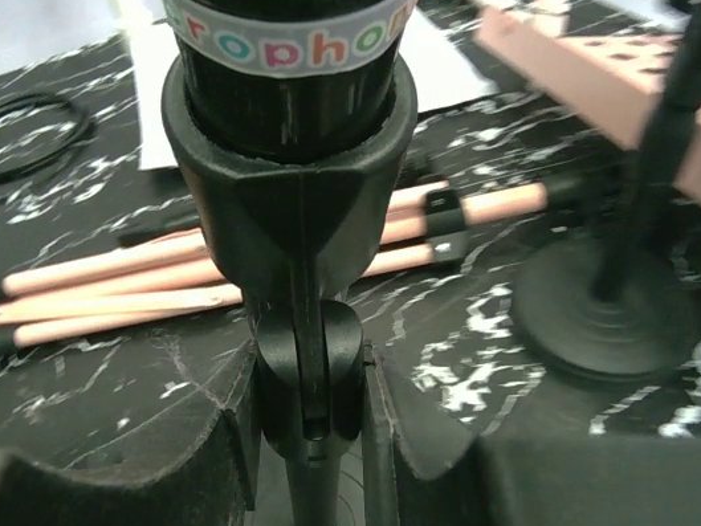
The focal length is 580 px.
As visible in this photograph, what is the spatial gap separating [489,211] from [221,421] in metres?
0.325

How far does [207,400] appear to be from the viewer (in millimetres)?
99

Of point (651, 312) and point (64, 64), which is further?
point (64, 64)

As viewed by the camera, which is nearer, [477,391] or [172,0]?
[172,0]

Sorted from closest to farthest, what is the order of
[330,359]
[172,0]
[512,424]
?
1. [172,0]
2. [330,359]
3. [512,424]

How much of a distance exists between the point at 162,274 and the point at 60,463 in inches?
4.98

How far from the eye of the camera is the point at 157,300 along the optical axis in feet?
1.210

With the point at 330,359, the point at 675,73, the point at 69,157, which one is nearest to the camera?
the point at 330,359

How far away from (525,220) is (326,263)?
346 mm

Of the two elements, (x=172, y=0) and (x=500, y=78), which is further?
(x=500, y=78)

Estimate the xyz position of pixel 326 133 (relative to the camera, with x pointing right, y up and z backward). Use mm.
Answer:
(-3, 18, -79)

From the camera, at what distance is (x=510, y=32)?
18.24 inches

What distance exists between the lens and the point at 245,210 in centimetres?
8.7

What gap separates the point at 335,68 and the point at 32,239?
1.502 feet

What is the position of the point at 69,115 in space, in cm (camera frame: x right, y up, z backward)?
(-28.0, 14.6, -57.2)

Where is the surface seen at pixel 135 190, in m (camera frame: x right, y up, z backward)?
(-0.181, 0.061, -0.483)

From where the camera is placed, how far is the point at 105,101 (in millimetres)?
585

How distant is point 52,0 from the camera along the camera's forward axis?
65.7 centimetres

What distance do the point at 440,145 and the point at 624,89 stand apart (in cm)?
17.9

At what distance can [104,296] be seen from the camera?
37.1 cm

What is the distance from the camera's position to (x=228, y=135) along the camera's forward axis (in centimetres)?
8.1

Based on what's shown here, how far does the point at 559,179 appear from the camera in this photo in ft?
1.288

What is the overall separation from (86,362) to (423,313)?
0.220 meters
